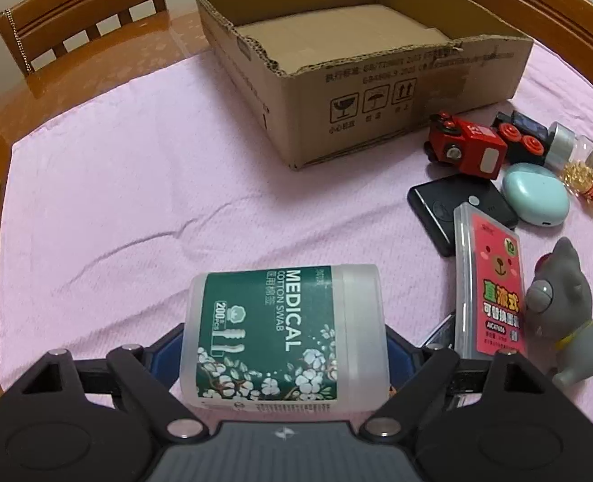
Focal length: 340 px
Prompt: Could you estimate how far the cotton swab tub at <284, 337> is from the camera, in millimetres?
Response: 126 mm.

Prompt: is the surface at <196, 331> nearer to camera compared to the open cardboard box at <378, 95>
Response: Yes.

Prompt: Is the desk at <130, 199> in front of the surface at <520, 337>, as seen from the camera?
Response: No.

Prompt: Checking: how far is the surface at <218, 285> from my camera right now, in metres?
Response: 0.140 m.

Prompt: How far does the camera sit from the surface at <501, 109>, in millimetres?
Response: 264 mm.

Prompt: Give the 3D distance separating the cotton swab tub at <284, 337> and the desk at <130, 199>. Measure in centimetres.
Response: 16.2 cm.

